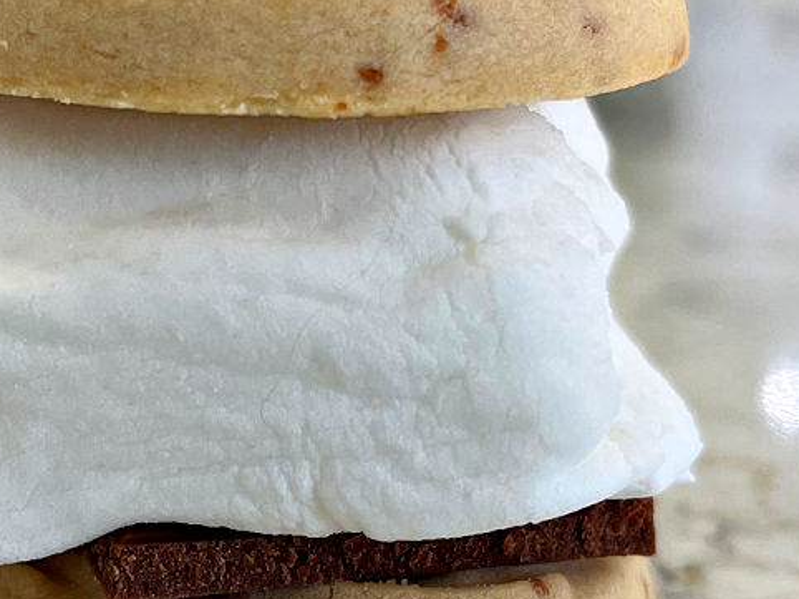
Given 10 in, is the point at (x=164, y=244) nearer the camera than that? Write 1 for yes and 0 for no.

1

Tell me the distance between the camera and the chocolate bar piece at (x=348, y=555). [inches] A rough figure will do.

Roughly 6 in.

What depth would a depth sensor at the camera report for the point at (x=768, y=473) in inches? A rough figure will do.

Roughly 8 in.

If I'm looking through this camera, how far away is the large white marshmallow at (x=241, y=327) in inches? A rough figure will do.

Roughly 6 in.

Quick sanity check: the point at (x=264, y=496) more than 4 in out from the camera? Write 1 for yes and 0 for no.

1

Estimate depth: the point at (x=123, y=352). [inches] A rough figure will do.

Roughly 6 in.

